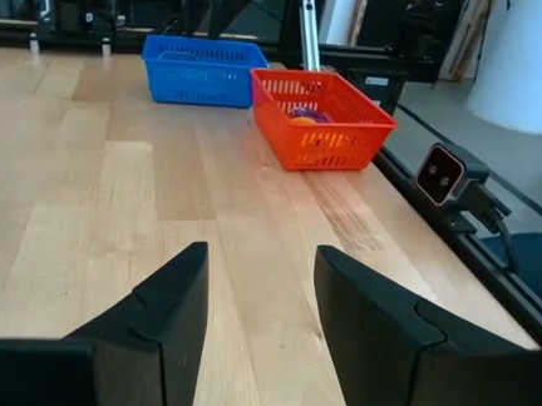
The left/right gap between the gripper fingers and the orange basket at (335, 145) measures 0.10 metres to the right.
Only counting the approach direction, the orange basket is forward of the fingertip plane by 0.28 metres.
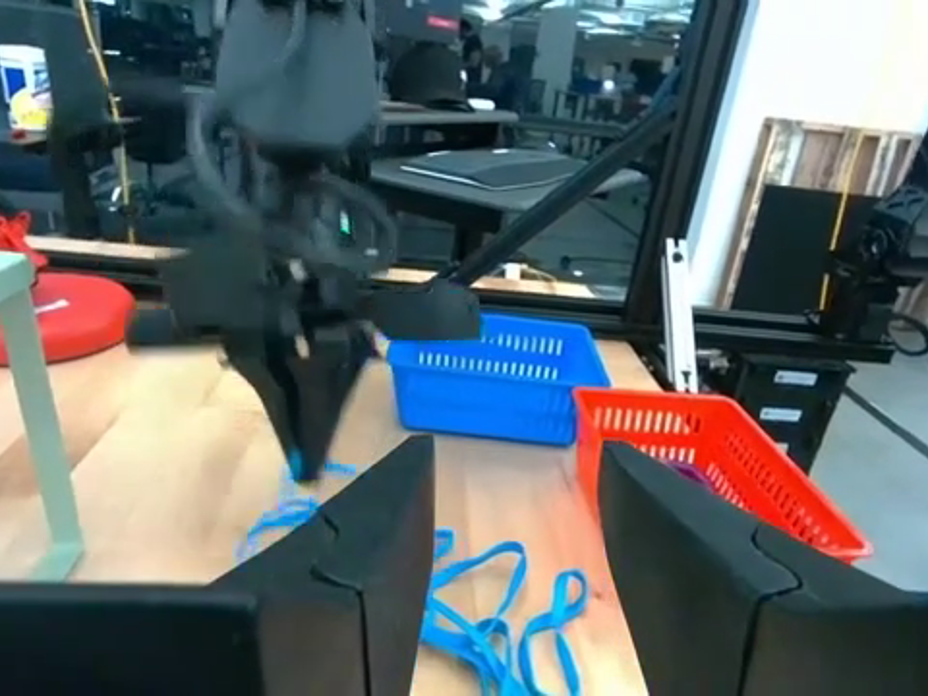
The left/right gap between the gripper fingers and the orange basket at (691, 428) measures 0.15 metres to the right.
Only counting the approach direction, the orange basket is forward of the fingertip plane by 0.29 metres.
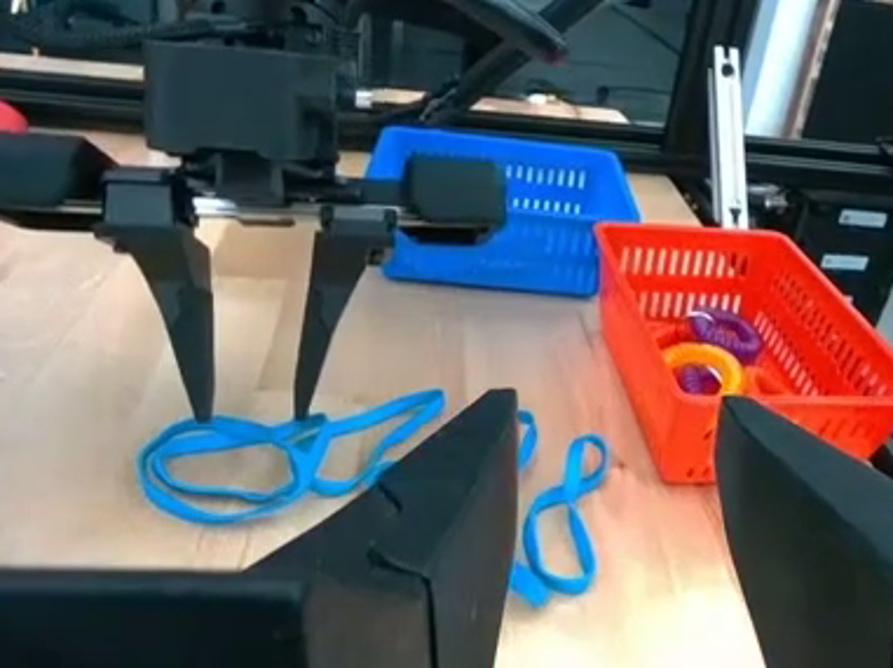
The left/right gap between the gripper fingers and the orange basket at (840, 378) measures 0.13 metres to the right.
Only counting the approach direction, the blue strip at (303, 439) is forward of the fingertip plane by 0.18 metres.
